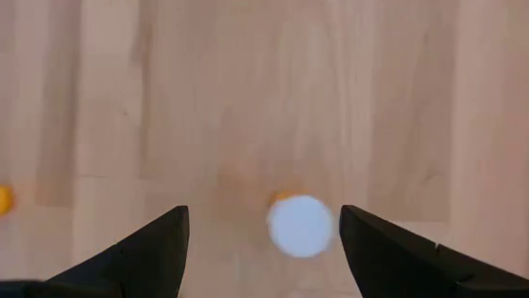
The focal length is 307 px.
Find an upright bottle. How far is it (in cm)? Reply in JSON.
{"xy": [299, 225], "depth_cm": 12.8}
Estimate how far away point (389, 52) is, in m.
0.185
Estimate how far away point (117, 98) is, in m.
0.197
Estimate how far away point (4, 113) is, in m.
0.203
